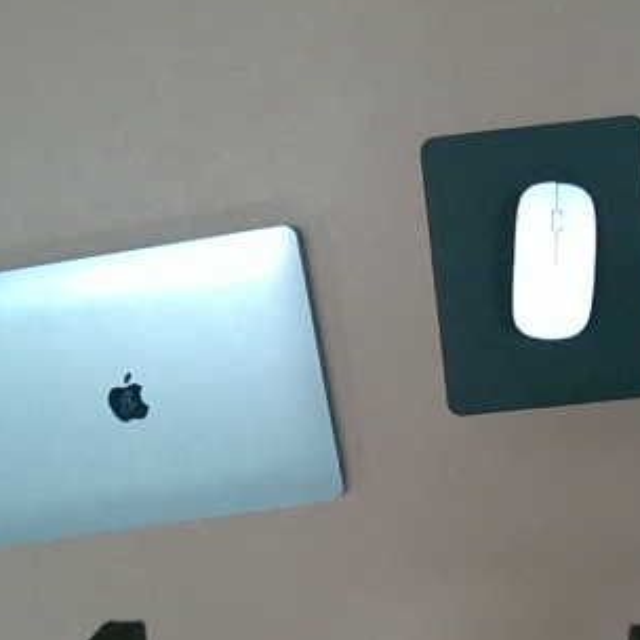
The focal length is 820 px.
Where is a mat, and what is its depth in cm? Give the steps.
Location: (485, 371)
Endpoints: (531, 128), (561, 404)
Size in the image = √((561 − 531)² + (404 − 128)²) = 278 px
Actual size ≈ 20.7 cm
Distance from the camera = focal length × actual size ÷ size in the image = 820 × 20.7 ÷ 278 = 61.1 cm
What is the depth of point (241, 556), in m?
0.653
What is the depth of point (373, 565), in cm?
65.3
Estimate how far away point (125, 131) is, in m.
0.598
